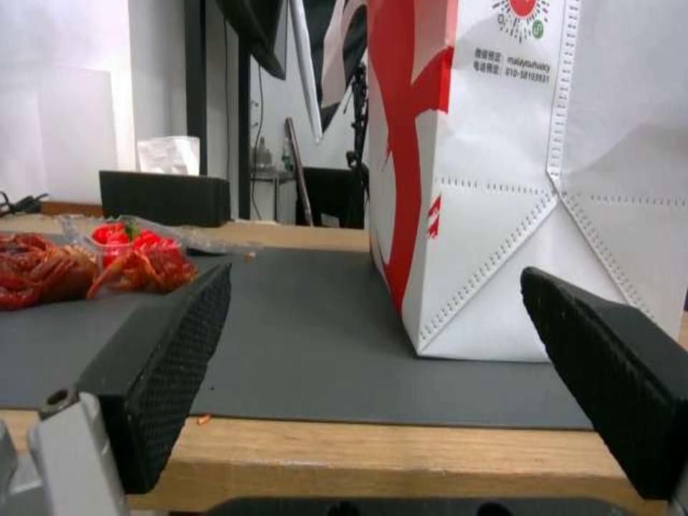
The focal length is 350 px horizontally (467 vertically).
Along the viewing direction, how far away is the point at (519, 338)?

About 241 mm.

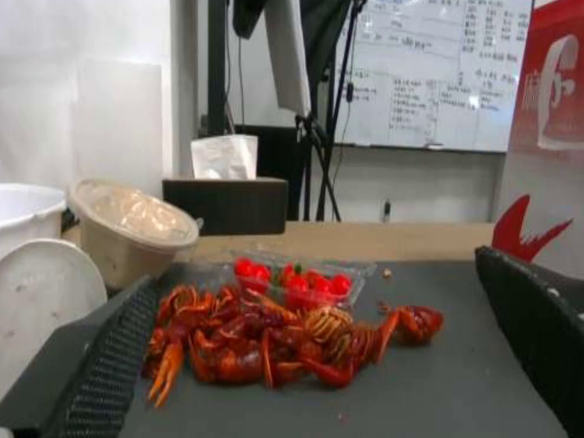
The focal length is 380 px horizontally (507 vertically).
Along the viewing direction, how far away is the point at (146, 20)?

About 728 mm.

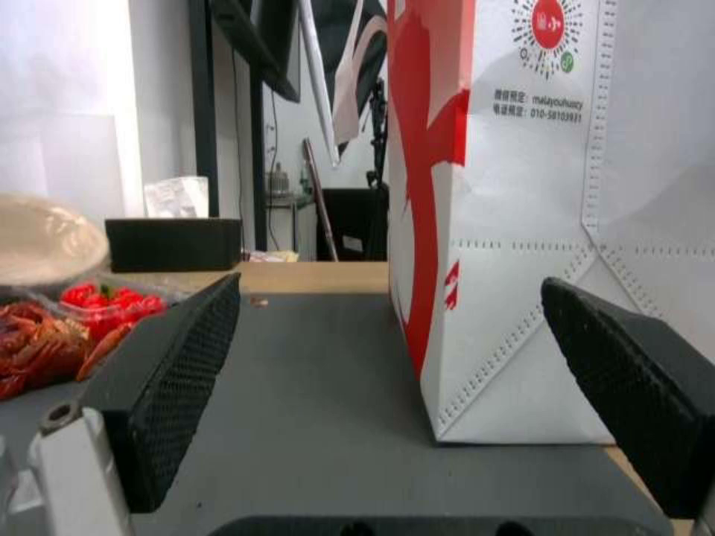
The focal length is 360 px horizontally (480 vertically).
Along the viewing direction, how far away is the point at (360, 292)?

About 558 mm.

